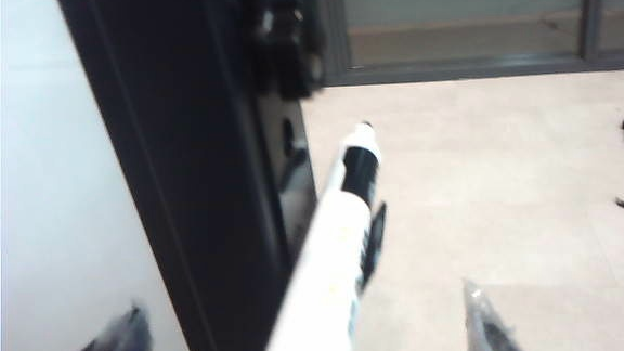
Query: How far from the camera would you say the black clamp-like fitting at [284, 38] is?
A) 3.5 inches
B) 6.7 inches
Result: A
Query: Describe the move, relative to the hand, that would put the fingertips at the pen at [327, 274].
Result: right: 0.1 inches, up: 0.1 inches and forward: 0.3 inches
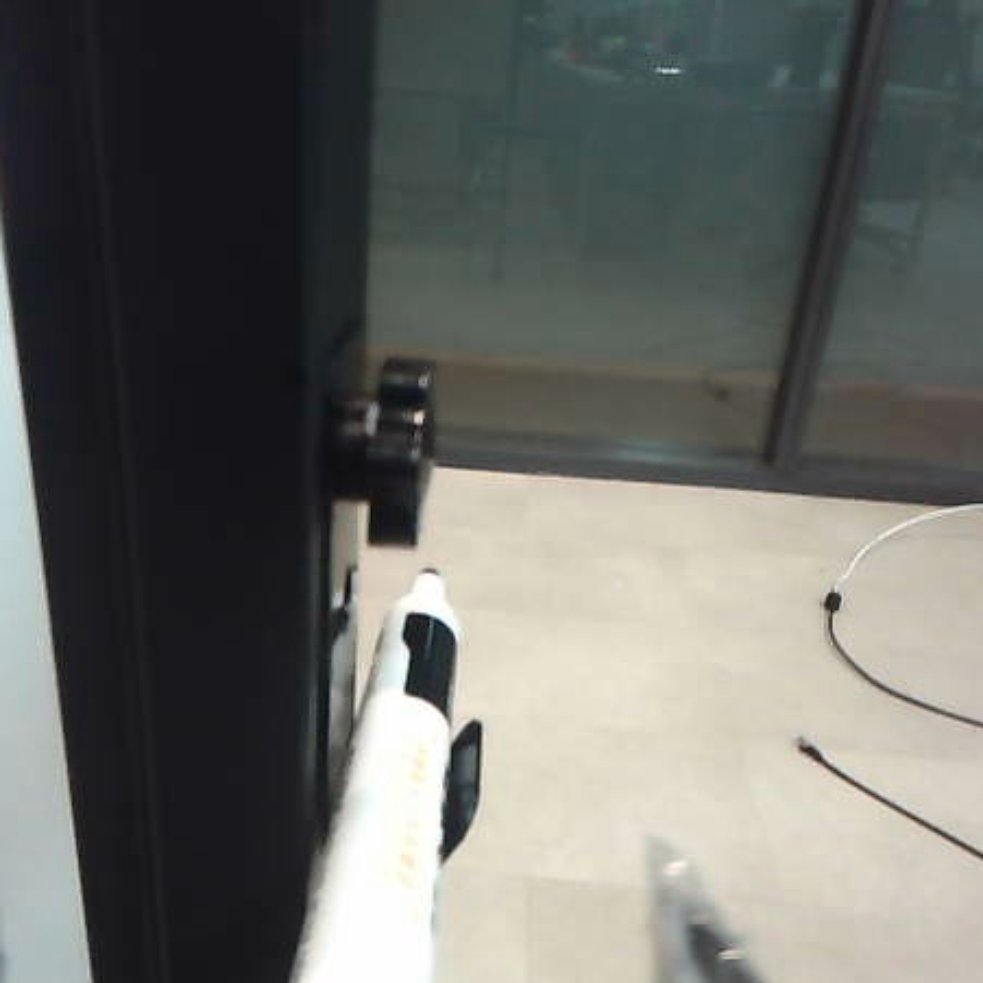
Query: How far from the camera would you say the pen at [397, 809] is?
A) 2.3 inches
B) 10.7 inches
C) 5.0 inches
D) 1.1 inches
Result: C
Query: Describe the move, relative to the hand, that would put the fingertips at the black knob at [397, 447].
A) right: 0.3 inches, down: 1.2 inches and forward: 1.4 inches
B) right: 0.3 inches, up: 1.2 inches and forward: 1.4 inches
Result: B
